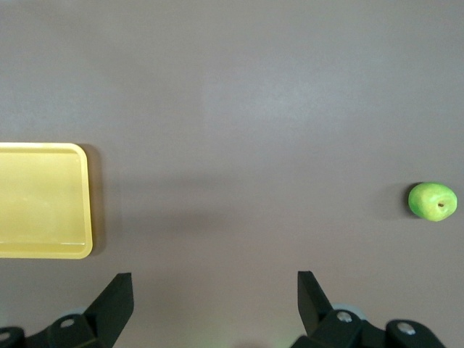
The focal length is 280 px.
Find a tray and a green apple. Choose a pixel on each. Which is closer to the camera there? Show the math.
Tray: pixel (46, 224), depth ≈ 66.2 cm
Green apple: pixel (432, 201), depth ≈ 56.1 cm
Depths: 56.1 < 66.2
Answer: green apple
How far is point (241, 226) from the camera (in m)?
0.648
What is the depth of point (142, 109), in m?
0.616
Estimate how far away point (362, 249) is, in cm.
64.7
